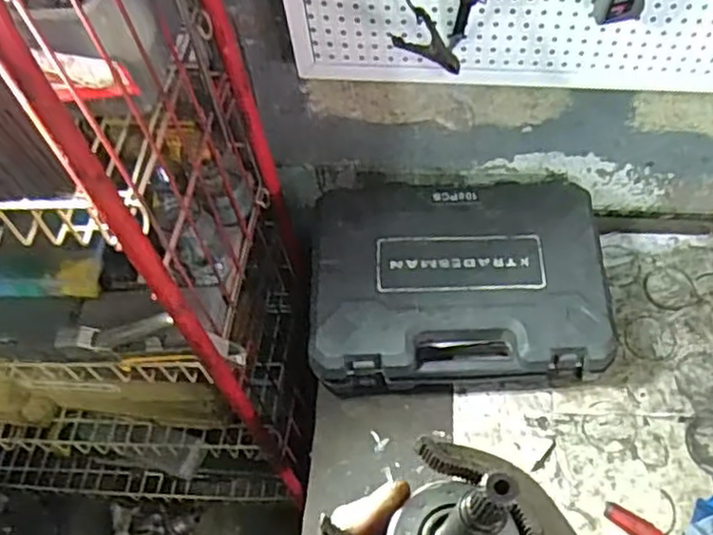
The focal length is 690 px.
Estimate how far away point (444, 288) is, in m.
0.87
